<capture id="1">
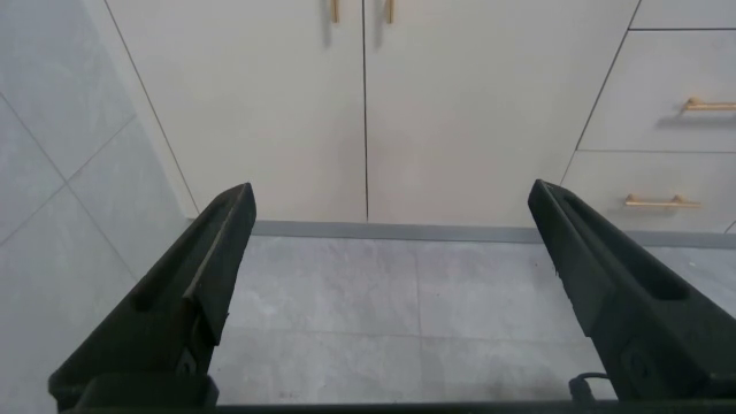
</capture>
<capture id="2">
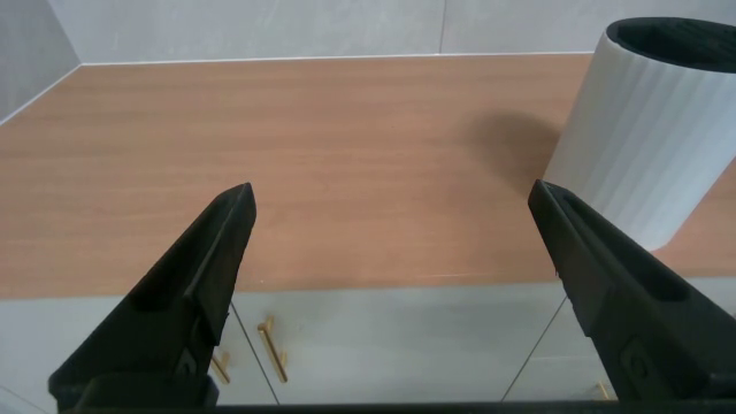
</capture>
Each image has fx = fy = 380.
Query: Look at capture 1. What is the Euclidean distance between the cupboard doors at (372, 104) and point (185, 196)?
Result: about 19.3 inches
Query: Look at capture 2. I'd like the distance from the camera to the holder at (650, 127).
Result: about 12.7 inches
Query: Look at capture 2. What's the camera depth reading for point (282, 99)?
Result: about 26.4 inches
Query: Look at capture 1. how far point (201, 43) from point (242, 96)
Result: about 4.2 inches
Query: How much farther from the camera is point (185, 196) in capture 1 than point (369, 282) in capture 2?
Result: 18.8 inches
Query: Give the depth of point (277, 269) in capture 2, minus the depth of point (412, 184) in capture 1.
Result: -17.2 inches
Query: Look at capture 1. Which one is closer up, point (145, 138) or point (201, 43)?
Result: point (201, 43)
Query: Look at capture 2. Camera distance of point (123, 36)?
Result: about 29.9 inches
